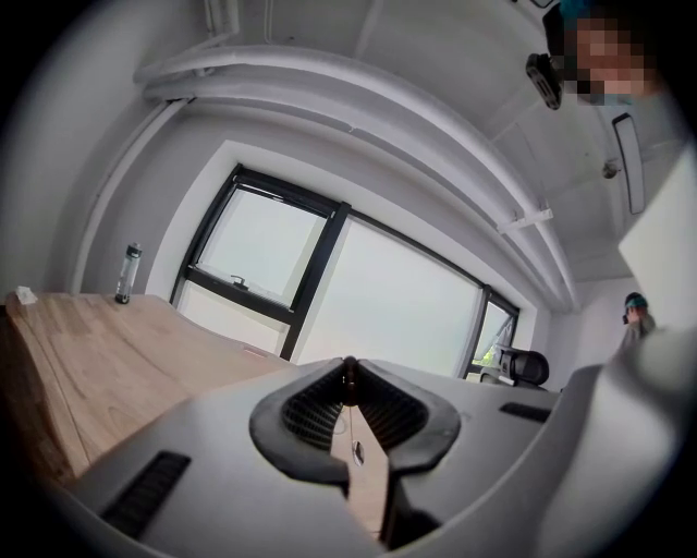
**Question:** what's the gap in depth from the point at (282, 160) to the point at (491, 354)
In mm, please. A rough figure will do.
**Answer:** approximately 753 millimeters

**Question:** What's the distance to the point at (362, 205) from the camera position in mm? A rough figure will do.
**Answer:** approximately 1128 millimeters

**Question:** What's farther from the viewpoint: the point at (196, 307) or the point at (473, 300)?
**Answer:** the point at (473, 300)

